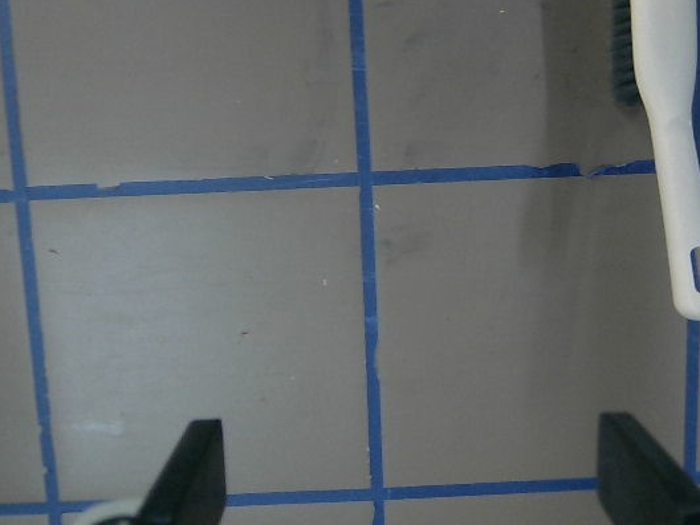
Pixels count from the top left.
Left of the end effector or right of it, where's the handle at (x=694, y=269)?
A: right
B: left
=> A
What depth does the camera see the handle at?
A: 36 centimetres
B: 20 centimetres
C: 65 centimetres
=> A
